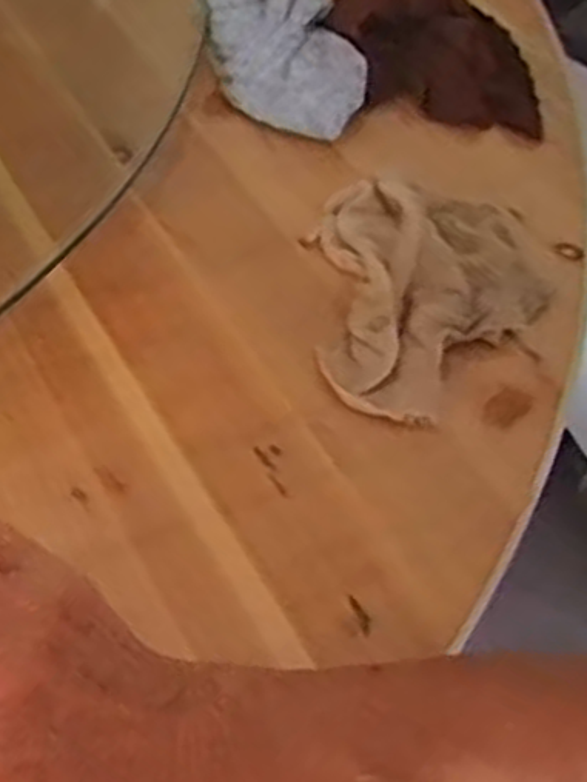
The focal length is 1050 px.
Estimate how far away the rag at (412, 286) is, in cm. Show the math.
Endpoints: (302, 242), (527, 242)
Physical size ≈ 11.5 cm
Size in pixels = 527 - 302 = 225 px
Depth = focal length × physical size / size in pixels = 1050 × 11.5 / 225 = 53.7 cm
